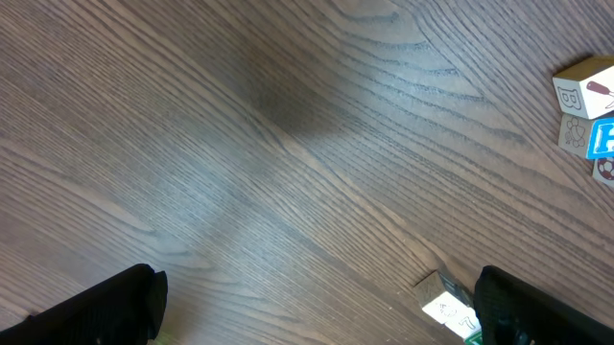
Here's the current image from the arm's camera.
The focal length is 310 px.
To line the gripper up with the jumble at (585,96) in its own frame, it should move 189 mm right and 27 mm up.
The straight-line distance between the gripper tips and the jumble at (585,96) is 237 mm.
